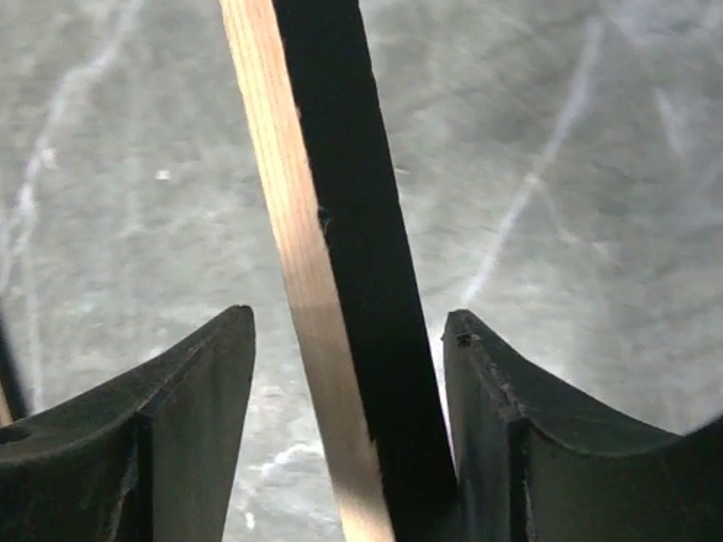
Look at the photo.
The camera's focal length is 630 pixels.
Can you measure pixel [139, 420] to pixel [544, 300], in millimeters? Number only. 130
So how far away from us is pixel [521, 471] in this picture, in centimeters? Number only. 7
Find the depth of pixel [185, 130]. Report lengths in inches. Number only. 10
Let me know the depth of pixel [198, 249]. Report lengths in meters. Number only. 0.26
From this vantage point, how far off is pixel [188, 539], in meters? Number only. 0.10
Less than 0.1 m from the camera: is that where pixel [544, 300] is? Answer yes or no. No.
